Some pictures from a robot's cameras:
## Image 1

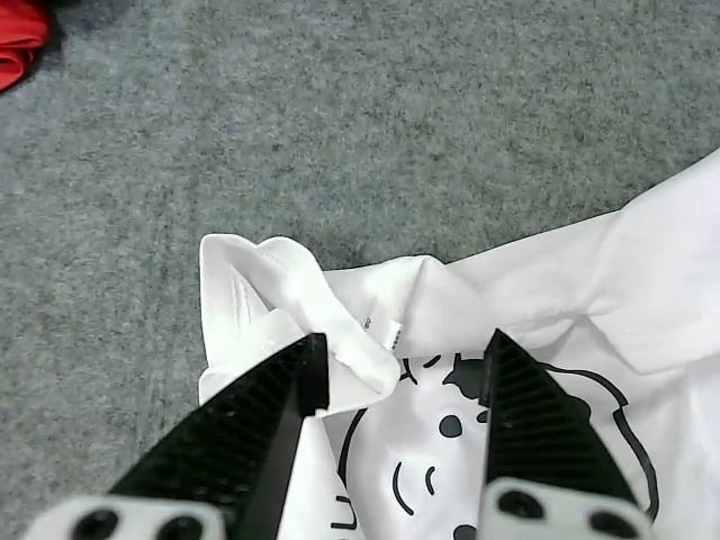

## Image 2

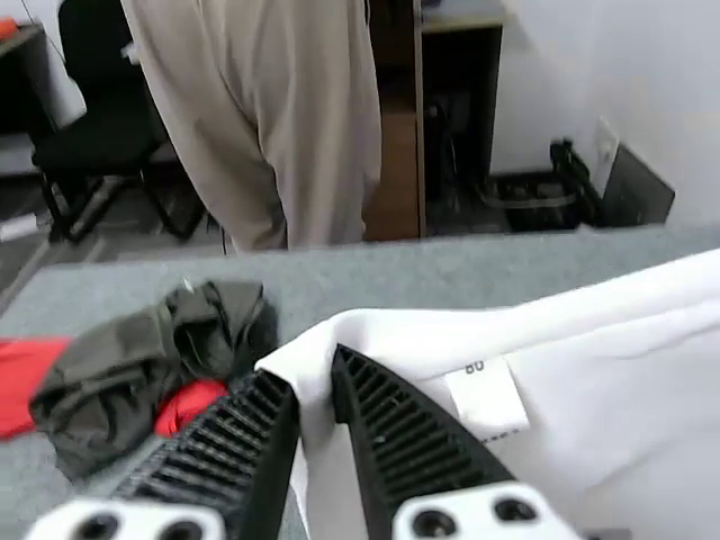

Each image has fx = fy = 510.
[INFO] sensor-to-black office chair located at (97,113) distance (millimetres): 1596
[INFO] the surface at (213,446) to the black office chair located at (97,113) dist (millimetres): 1754
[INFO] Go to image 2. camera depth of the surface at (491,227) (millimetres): 1385
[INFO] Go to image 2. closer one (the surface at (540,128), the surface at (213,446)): surface at (213,446)
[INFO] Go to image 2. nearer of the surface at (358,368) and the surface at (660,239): surface at (358,368)
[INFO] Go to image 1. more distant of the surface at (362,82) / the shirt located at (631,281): surface at (362,82)
